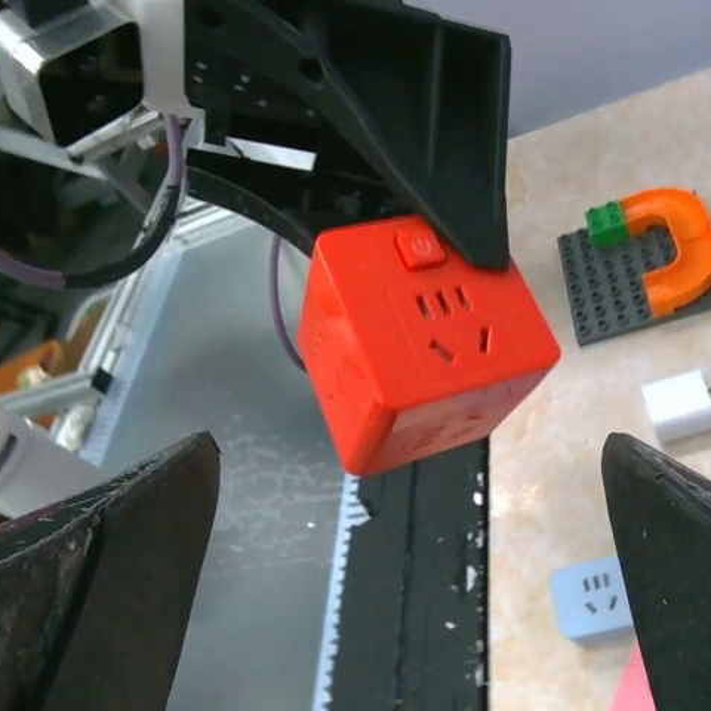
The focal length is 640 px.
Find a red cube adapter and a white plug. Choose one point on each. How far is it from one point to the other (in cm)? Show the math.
Red cube adapter: pixel (425, 339), depth ≈ 17.7 cm
White plug: pixel (683, 400), depth ≈ 44.1 cm
Gap in the image plane ≈ 18.0 cm
Depth gap = 44.1 - 17.7 = 26.4 cm
Total distance = √(gap in the image plane² + depth gap²) = √(18.0² + 26.4²) = 32.0 cm
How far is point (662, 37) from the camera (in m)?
0.694
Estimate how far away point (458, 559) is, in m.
0.476
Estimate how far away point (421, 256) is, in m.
0.186
